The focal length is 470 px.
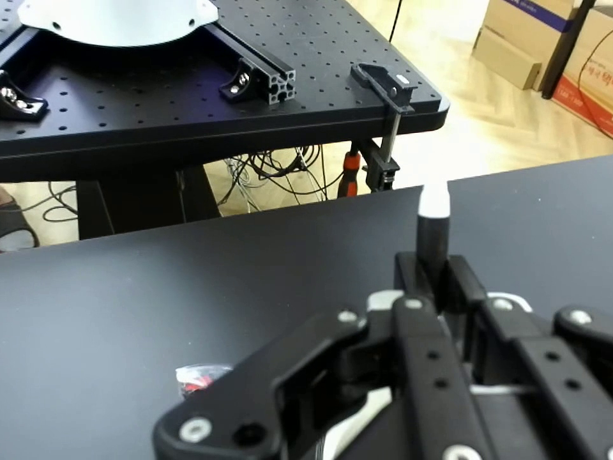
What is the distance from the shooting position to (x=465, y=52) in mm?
2646

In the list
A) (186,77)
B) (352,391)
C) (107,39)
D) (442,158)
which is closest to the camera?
(352,391)

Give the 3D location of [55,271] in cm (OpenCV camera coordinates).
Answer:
(-19.5, 3.3, 38.7)

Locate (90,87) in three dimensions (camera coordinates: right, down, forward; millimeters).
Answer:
(-203, -135, 464)

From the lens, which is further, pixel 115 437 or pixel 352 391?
pixel 115 437

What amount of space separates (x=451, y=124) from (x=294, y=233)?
1.816 metres

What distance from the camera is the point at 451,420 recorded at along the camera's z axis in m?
0.075

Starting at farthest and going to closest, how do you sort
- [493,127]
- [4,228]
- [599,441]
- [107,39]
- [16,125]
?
[493,127] → [4,228] → [107,39] → [16,125] → [599,441]

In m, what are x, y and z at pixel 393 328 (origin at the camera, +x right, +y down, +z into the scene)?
(0.022, 0.025, 0.118)

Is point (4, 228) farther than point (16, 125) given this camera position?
Yes

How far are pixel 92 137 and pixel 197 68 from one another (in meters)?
0.150

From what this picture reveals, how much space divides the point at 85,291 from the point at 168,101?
191 millimetres

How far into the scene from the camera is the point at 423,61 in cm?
251.8

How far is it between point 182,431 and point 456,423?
48 millimetres

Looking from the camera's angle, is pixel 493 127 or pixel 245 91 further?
pixel 493 127

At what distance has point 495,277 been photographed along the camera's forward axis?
405 mm

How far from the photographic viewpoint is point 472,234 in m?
0.443

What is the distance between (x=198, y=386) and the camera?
0.307 m

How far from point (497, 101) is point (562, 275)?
2.080 m

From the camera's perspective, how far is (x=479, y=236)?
442 mm

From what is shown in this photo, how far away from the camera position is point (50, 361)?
331 millimetres

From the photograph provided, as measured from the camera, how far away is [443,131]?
200.5 cm

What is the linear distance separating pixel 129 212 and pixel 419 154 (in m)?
1.515
